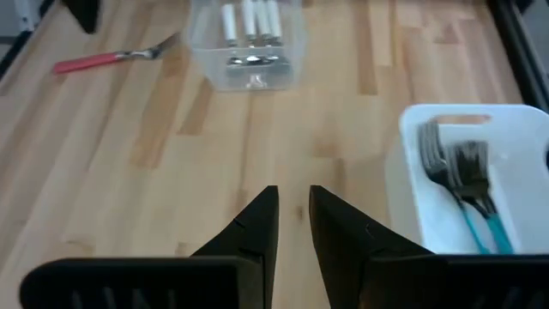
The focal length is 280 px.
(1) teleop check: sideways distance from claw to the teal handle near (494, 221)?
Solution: Close to 21 centimeters to the right.
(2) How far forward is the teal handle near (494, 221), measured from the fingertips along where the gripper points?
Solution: Something like 14 centimeters.
